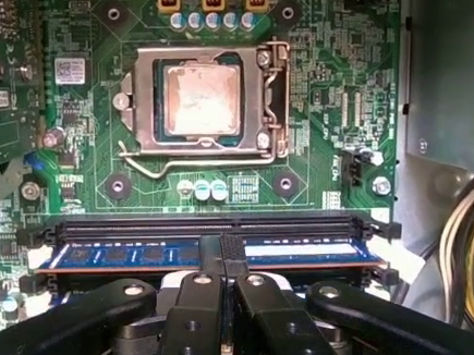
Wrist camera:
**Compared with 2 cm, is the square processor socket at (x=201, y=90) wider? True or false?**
true

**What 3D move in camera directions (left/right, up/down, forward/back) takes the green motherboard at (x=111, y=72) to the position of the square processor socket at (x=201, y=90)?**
3.9 cm to the right, 0.8 cm down, 0.4 cm back

